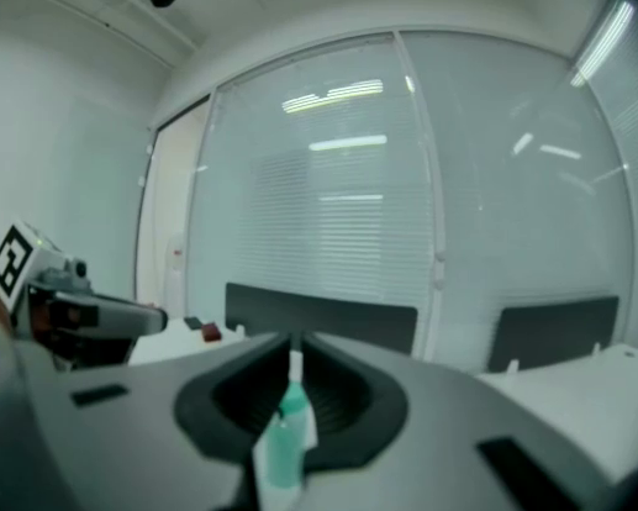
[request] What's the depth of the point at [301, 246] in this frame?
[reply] 0.741 m.
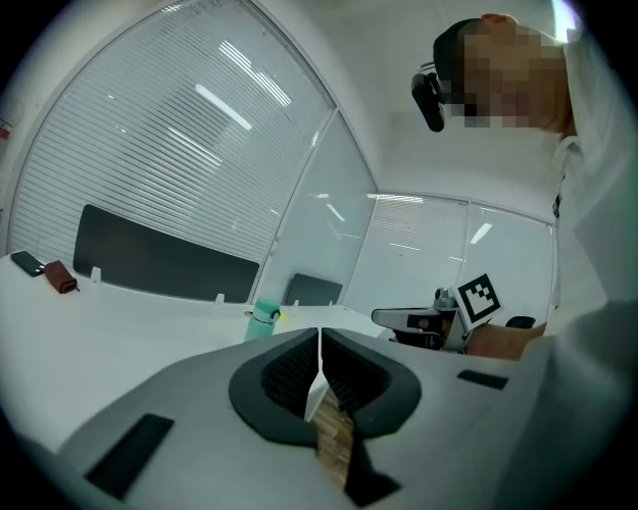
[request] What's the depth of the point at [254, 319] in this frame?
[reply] 0.310 m.
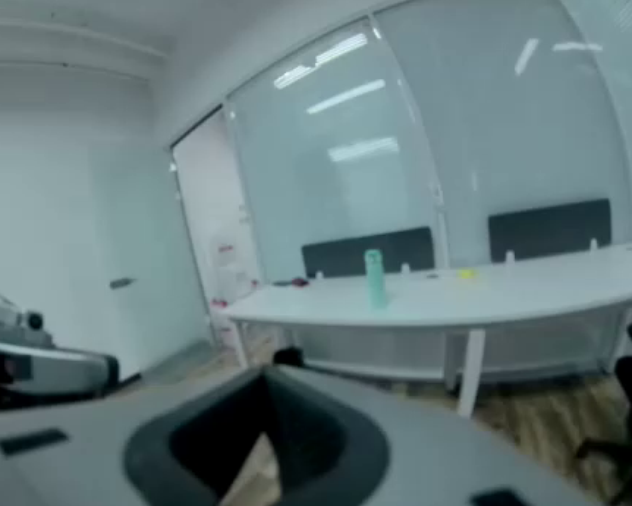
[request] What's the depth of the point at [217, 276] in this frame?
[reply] 2.702 m.
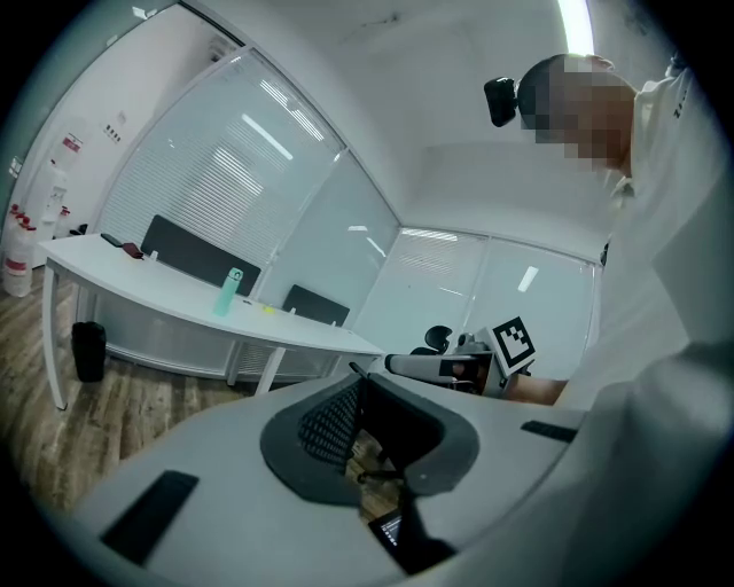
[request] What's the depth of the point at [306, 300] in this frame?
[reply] 1.566 m.
